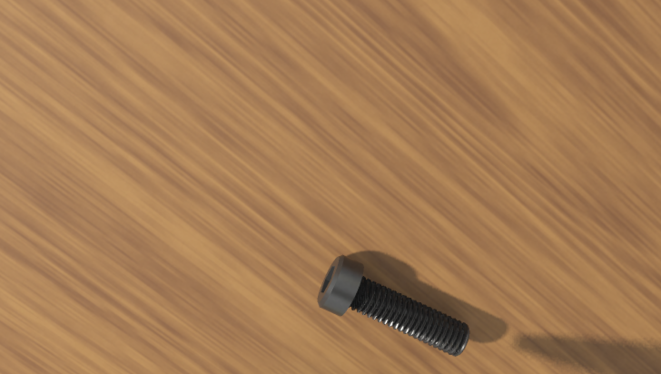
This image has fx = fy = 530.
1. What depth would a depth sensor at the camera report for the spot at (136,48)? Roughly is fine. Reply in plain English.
Seen from the camera, the spot at (136,48) lies at a depth of 0.14 m.
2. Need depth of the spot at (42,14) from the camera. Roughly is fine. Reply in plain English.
The camera's distance to the spot at (42,14) comes out to 0.14 m.
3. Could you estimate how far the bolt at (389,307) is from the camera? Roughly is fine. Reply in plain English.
The estimated depth of the bolt at (389,307) from the camera is 0.14 m.
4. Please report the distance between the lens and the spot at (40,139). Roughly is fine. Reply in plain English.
The camera sees the spot at (40,139) at a depth of 0.15 m.
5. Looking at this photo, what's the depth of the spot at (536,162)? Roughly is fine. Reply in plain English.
From the lens, the spot at (536,162) is about 0.14 m away.
